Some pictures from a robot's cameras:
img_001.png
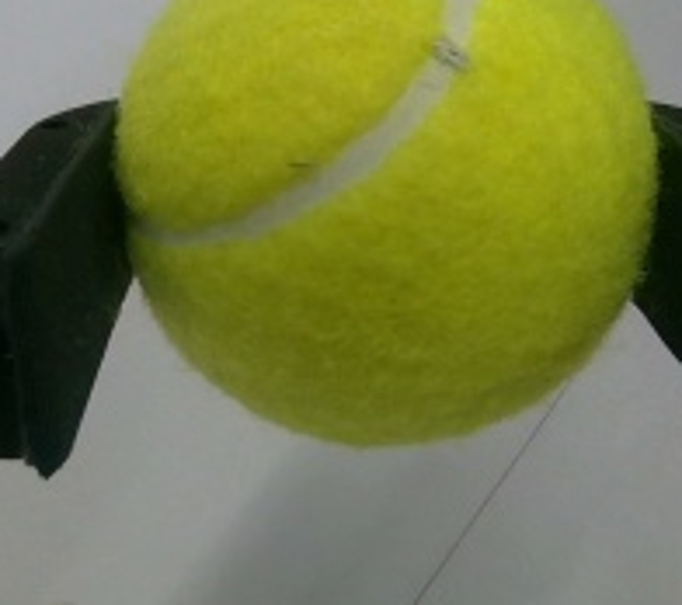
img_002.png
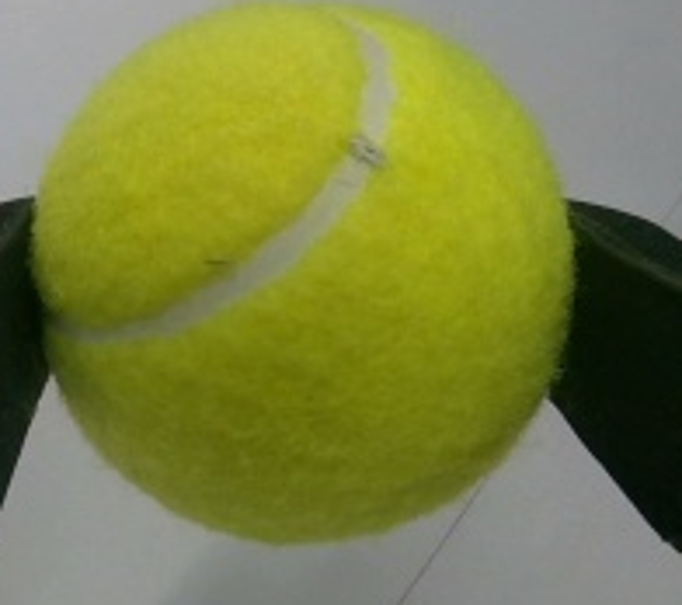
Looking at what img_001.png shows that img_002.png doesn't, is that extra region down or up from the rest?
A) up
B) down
B
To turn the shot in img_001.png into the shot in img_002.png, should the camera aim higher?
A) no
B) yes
B
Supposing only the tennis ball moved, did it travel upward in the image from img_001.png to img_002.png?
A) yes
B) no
B
